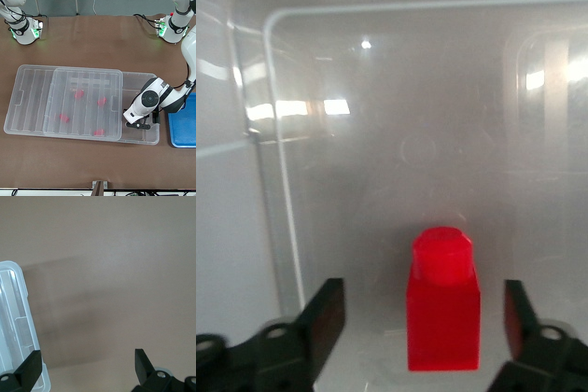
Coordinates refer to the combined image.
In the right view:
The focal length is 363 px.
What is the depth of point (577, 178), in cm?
17.8
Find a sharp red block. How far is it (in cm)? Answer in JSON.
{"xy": [442, 312], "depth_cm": 14.9}
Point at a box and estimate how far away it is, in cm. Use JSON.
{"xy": [276, 130], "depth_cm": 17.3}
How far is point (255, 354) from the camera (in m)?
0.103
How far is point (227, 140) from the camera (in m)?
0.172
